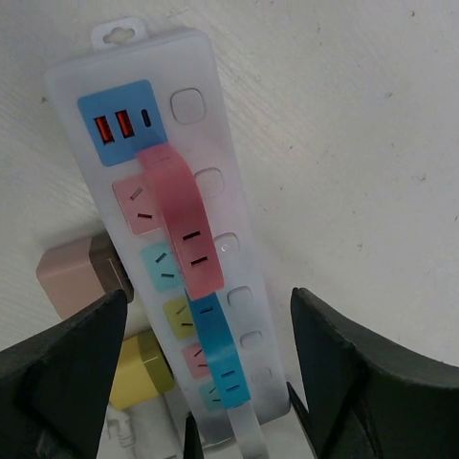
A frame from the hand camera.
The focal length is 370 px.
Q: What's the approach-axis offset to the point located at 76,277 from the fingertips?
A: ~1.5 inches.
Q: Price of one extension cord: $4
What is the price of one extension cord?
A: $4
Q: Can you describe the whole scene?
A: A white power strip with pastel-colored sockets and a blue USB panel lies on a pale, speckled surface, with pink and blue slotted pieces across it. A pinkish block and a yellow block sit to its left. Dark gripper fingers reach in from the bottom of the view.
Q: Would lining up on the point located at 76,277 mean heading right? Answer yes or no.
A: No.
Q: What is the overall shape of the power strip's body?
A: A long rounded rectangle
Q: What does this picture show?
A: It shows a white power strip with colorful sockets lying on a pale surface, seen between the dark fingers of a gripper.
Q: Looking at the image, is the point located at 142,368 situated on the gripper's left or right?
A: Left.
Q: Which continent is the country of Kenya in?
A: Kenya is in Africa.
